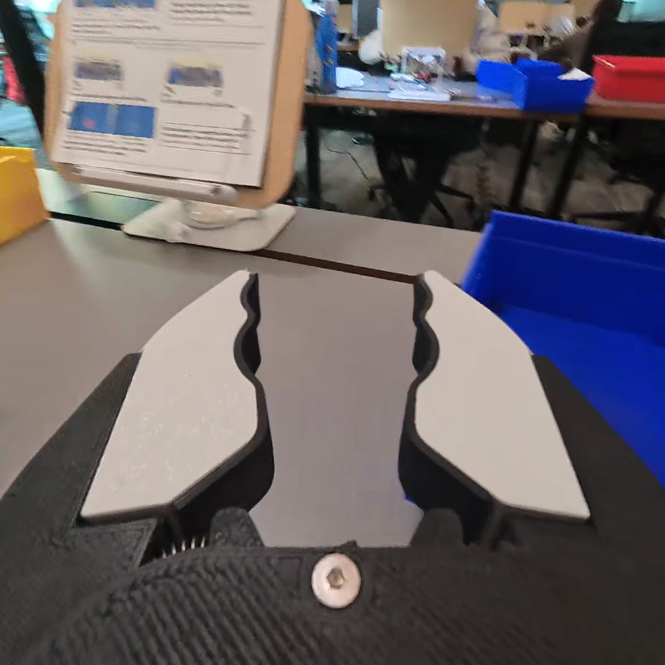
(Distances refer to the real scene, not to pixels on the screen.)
1. Between pixel (212, 331) and pixel (635, 481), what's the distance? Tell me briefly.
It's about 8.7 cm.
2. Depth reading at pixel (200, 585)? Tell me briefly.
5.2 cm or so.
3. Pixel (621, 85) is how far from the camera? Tell me briefly.
The camera is 130.5 cm from pixel (621, 85).
4. farther from camera: pixel (635, 481) or pixel (212, 331)? Tell me briefly.
It's pixel (212, 331).
5. Compute the depth of pixel (340, 406) in camera coordinates. Tell me briefly.
Maybe 34.6 cm.
